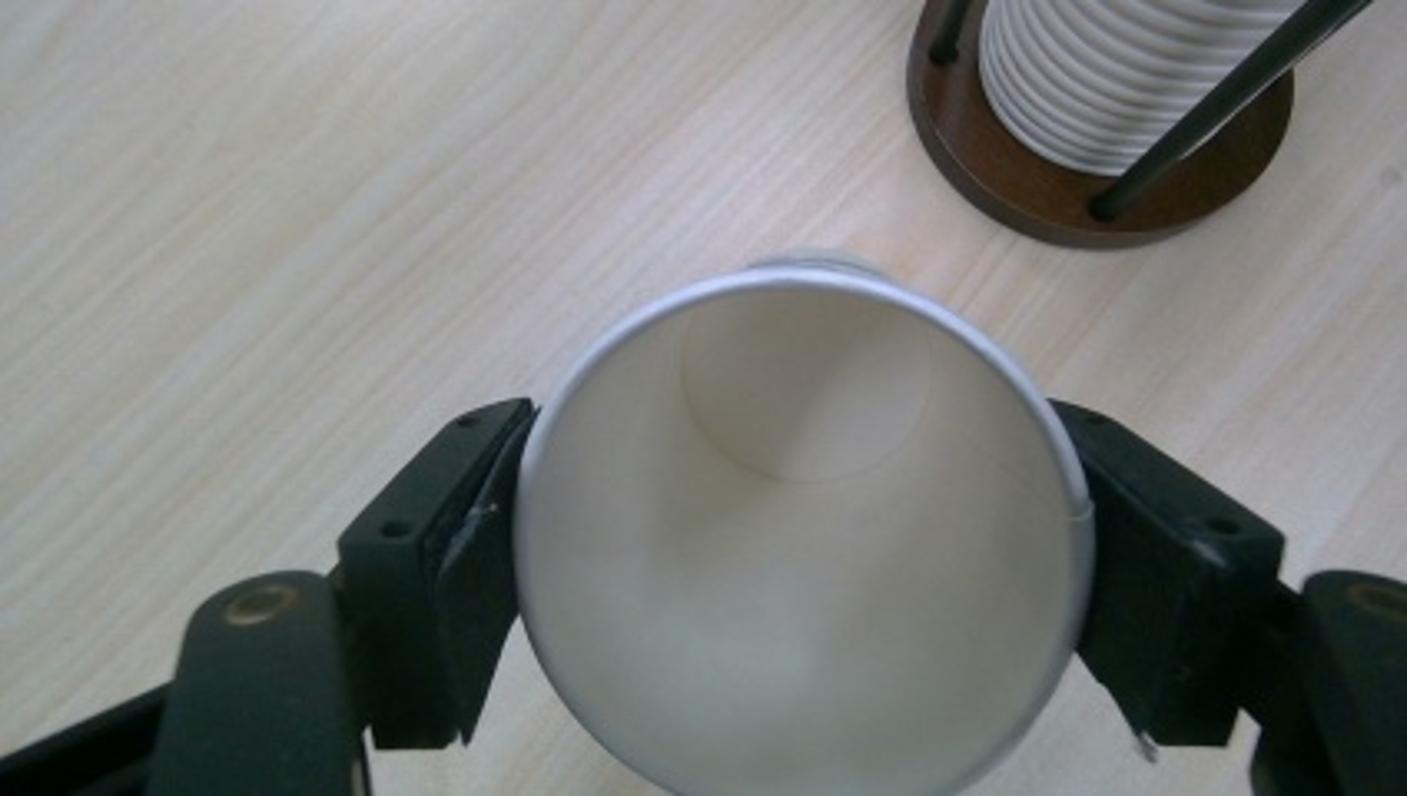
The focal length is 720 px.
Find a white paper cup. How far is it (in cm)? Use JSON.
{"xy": [804, 538], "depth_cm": 12.5}
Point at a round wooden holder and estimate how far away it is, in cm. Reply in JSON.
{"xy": [1027, 190], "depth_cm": 20.0}
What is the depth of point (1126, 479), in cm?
7.5
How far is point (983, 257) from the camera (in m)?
0.21
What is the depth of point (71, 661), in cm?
18.9
